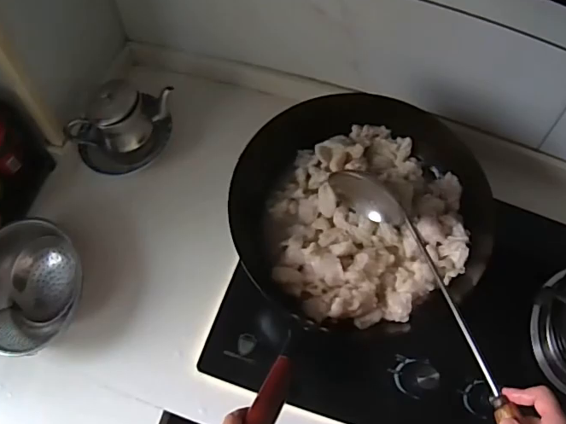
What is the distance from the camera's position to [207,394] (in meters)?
0.73

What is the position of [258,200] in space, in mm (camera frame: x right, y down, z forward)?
(-33, -15, 699)

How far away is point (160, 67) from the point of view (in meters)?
0.97

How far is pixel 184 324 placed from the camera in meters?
0.79

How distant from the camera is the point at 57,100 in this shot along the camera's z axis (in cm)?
81.2

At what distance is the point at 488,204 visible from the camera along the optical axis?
2.147 feet

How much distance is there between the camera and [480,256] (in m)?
0.62

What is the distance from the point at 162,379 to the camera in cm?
73.6

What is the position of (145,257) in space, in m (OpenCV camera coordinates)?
(-0.228, 0.073, 0.849)

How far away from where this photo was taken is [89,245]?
850 millimetres

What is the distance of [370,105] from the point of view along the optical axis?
75.4 centimetres

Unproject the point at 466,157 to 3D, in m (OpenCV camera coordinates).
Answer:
(0.247, -0.076, 0.679)
